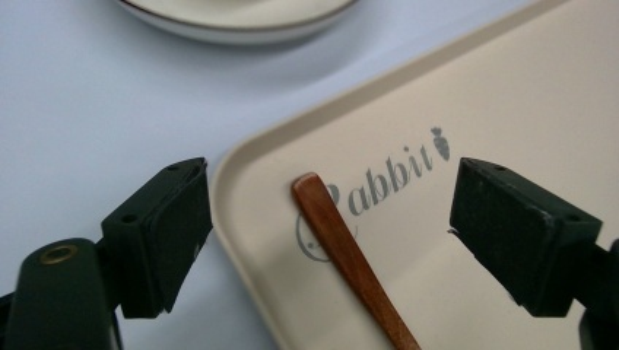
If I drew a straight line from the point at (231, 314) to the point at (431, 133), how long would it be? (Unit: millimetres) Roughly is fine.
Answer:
about 137 mm
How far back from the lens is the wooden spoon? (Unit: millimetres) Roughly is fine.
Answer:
about 143 mm
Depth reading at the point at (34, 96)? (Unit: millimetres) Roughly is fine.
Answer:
about 154 mm
